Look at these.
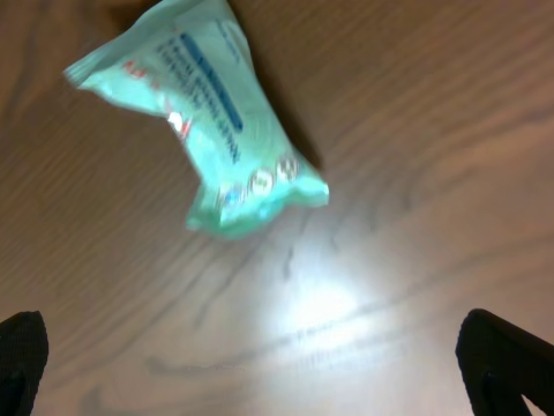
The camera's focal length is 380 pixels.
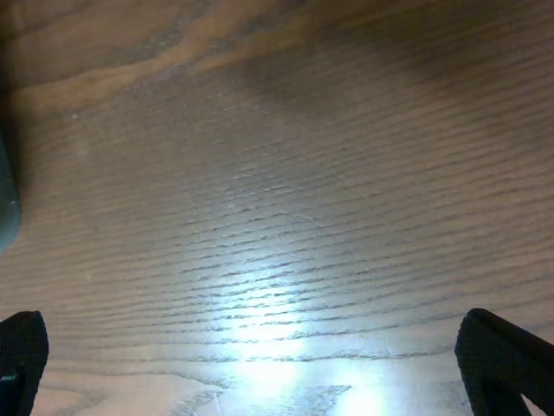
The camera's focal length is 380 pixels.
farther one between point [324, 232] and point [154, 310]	point [154, 310]
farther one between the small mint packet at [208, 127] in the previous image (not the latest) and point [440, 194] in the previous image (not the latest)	point [440, 194] in the previous image (not the latest)
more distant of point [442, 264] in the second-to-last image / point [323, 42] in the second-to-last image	point [442, 264] in the second-to-last image
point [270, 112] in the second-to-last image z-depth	0.184 m
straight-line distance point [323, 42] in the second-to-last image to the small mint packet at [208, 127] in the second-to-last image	0.080 m
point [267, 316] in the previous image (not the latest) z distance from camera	0.259 m
